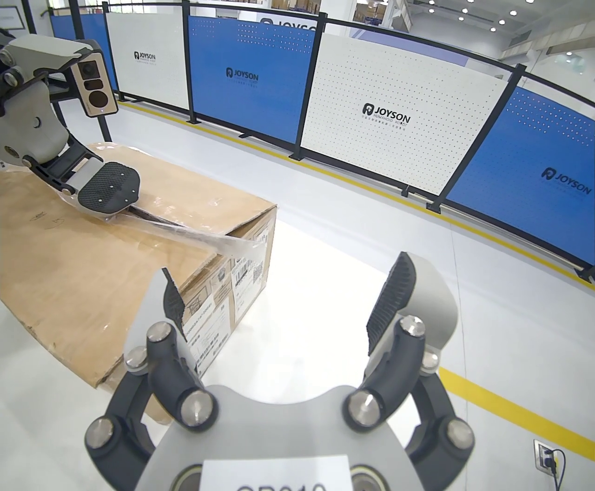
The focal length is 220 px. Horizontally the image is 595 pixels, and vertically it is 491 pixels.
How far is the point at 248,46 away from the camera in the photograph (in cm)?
184.8

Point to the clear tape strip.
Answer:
(200, 237)

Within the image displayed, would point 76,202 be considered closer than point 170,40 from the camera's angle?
Yes

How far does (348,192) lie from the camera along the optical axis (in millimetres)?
2011

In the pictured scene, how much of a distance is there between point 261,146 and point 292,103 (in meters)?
0.543

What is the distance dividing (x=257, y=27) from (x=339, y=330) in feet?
7.744

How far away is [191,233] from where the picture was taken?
8.22 inches

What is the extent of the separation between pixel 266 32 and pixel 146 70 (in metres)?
1.297

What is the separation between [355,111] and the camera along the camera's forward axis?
1.983 meters

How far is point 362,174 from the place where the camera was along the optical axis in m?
2.304

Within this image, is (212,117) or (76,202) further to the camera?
(212,117)

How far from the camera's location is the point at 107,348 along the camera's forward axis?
13.9 cm

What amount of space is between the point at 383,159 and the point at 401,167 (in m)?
0.185

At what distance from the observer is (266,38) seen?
1778 mm

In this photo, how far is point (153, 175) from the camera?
288mm

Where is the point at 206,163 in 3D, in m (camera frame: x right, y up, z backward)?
(-0.717, 0.654, -1.891)

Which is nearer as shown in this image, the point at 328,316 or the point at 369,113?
the point at 328,316

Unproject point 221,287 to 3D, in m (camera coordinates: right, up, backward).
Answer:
(-0.074, -0.048, -0.239)
